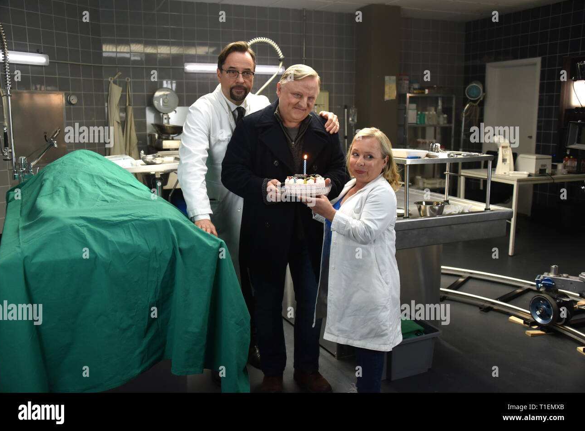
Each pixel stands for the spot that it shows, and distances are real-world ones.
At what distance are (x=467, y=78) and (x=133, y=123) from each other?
15.9 feet

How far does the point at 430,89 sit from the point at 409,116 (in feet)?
1.74

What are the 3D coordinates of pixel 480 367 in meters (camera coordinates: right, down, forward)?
(0.99, 0.79, 2.62)

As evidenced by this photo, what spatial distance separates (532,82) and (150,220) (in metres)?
6.35

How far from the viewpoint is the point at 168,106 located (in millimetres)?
5801

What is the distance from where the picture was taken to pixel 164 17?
5863 millimetres

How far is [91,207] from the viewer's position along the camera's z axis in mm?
1794

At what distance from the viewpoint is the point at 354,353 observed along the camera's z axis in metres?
2.73

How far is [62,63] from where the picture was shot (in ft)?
16.8

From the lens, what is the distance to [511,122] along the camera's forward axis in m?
6.93

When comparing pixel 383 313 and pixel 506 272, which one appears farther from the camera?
pixel 506 272

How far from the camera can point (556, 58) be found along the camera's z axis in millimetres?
6099

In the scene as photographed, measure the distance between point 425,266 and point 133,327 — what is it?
1.72 meters

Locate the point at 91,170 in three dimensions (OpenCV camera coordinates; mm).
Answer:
(-929, -206, 2310)

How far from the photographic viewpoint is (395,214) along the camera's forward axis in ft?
6.34

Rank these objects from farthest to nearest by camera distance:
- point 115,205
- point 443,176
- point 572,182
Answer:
1. point 443,176
2. point 572,182
3. point 115,205

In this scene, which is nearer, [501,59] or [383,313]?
[383,313]

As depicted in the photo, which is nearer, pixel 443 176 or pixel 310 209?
pixel 310 209

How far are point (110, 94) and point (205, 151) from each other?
3785 millimetres

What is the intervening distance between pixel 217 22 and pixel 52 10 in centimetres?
190

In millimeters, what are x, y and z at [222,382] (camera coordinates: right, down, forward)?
(-245, 581, 1739)

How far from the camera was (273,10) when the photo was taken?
20.9 feet

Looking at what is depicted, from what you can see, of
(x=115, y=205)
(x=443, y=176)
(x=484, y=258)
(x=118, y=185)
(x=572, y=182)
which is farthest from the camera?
(x=443, y=176)
